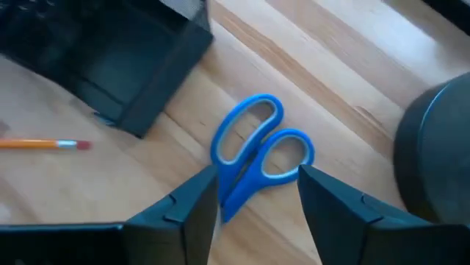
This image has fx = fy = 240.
In the hand cam, gripper up or down to aim squarely at the blue-handled scissors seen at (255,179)?

Down.

What's the along-axis gap between the gripper tips and the blue-handled scissors (m)?

Around 0.063 m.

